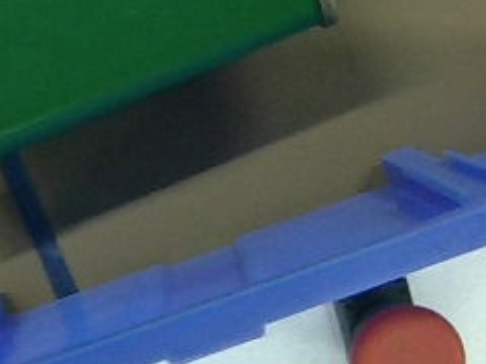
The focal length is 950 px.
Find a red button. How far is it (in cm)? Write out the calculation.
Pixel: (405, 354)
Edges: (350, 361), (464, 361)
Apparent span = 464 - 350 = 114 px
Physical span ~ 4.1 cm
Distance from the camera = focal length * physical span / apparent span = 950 * 4.1 / 114 = 34.2 cm
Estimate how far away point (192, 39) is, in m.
0.34
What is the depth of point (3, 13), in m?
0.34
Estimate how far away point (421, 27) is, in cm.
41.6
